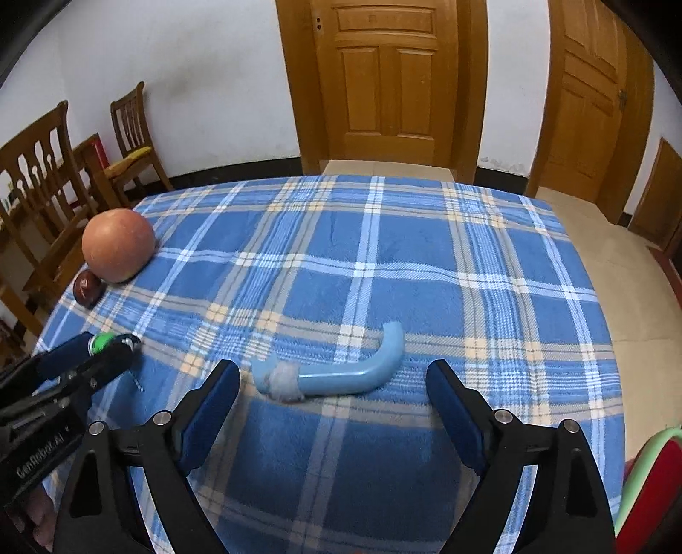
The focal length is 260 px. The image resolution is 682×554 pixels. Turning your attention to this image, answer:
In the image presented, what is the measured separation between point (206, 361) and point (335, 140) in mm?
1614

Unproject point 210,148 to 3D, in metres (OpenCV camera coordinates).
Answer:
(-0.774, -0.889, 1.320)

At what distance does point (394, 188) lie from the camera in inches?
8.61

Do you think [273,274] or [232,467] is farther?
[273,274]

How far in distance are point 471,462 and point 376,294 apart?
10.2cm

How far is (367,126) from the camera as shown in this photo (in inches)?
52.02

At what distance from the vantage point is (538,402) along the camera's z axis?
9.4 centimetres

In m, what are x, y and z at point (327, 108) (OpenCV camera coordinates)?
(-0.043, -1.069, 1.271)

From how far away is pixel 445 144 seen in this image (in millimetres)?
1277

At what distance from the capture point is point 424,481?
0.084m

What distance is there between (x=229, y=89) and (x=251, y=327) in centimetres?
150.1

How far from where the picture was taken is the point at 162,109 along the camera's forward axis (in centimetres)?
107.0

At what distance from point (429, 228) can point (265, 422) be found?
0.535ft

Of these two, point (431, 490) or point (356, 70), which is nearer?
point (431, 490)

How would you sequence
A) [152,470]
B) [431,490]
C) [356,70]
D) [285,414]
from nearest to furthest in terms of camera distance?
[152,470] < [431,490] < [285,414] < [356,70]

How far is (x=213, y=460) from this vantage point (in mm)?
96

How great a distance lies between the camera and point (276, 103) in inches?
42.56

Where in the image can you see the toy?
[102, 341]
